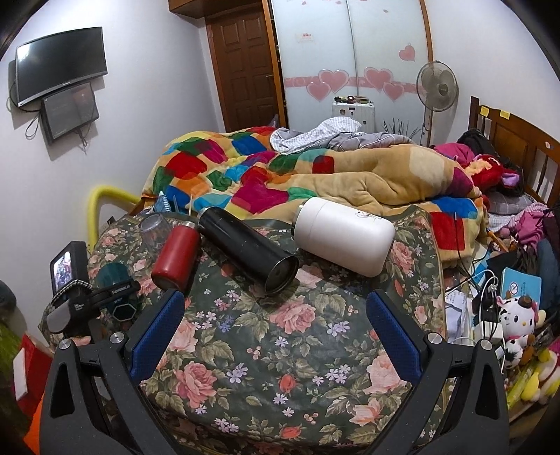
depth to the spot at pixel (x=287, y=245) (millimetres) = 369
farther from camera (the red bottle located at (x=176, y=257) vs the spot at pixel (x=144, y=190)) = spot at pixel (x=144, y=190)
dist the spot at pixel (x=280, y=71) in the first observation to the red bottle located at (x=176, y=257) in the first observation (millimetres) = 2068
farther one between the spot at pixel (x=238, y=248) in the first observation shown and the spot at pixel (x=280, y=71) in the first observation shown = spot at pixel (x=280, y=71) in the first observation shown
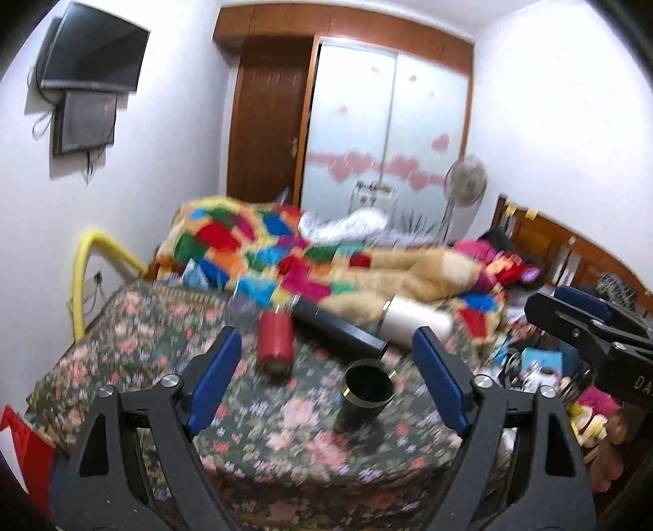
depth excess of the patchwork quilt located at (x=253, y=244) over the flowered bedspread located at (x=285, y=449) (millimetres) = 710
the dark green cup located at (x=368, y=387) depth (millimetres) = 334
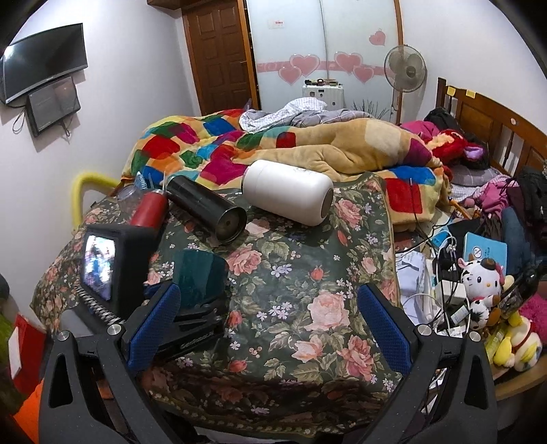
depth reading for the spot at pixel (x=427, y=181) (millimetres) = 499
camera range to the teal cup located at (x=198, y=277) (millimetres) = 228
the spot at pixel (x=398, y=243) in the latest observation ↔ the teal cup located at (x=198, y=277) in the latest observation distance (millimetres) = 511
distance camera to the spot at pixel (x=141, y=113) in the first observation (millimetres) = 1373
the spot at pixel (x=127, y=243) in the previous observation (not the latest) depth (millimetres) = 1249
